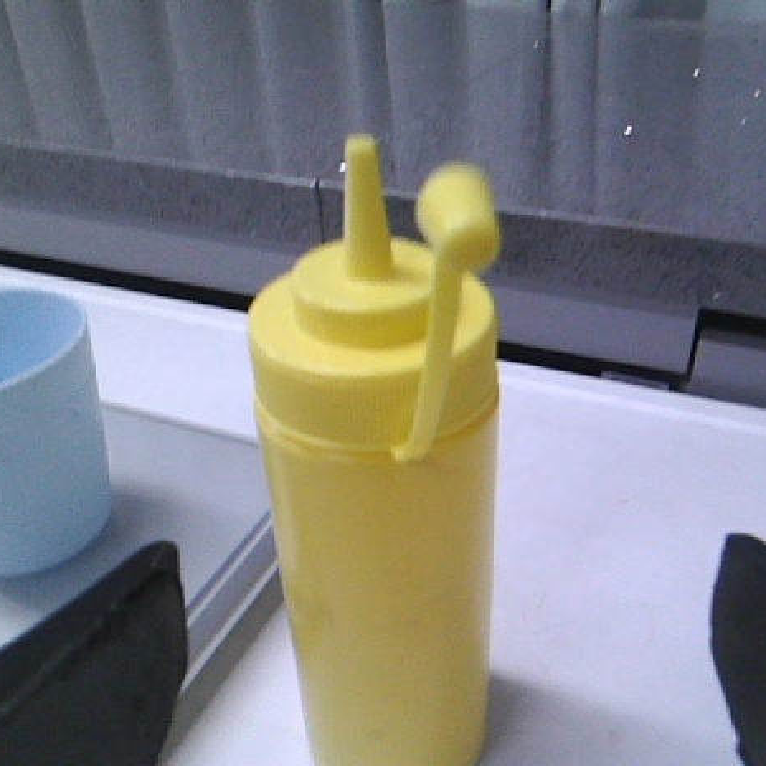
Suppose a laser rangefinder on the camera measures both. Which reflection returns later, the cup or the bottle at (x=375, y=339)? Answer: the cup
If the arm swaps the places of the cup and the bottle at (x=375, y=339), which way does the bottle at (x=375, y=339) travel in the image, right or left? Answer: left
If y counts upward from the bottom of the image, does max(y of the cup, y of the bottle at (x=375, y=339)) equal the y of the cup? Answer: no
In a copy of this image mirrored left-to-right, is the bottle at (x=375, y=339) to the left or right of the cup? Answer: left
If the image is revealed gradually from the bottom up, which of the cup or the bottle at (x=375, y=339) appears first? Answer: the cup
